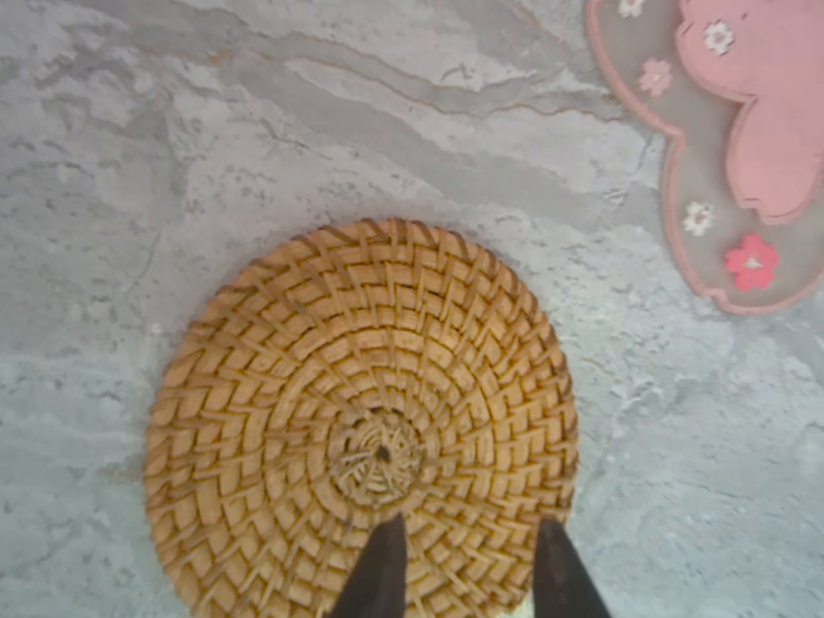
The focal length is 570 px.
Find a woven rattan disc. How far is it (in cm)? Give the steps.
Position in the image: (360, 439)
Endpoints: (146, 459), (576, 436)
Apparent size = √((576 - 146)² + (459 - 436)²) = 431 px
True size ≈ 10.6 cm
Depth = focal length × true size / apparent size = 570 × 10.6 / 431 = 14.0 cm
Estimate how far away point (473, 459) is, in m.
0.15
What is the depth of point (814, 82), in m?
0.19
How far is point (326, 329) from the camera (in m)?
0.14
